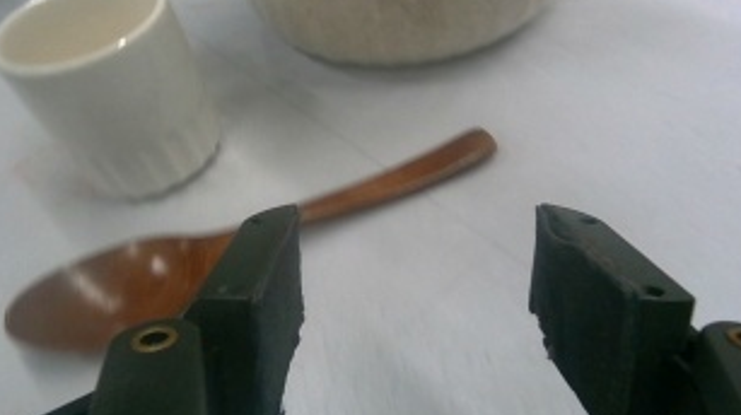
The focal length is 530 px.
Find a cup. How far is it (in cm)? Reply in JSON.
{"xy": [92, 56], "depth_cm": 16.8}
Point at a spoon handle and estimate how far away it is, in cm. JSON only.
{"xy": [469, 148], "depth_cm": 21.3}
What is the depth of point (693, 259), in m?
0.173
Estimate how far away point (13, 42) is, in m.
0.190
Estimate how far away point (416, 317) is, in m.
0.173
